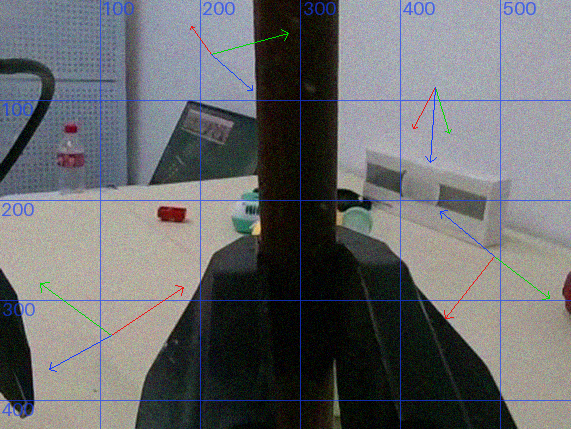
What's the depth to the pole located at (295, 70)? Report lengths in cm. 7.6 centimeters, roughly.
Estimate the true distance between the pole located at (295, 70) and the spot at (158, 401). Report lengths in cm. The distance is about 4.6 centimeters.
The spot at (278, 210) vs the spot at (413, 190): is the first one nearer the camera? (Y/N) Y.
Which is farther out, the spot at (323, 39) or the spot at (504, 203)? Looks like the spot at (504, 203).
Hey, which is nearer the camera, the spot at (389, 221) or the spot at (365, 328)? The spot at (365, 328), it seems.
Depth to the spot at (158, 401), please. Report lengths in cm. About 6.4 centimeters.
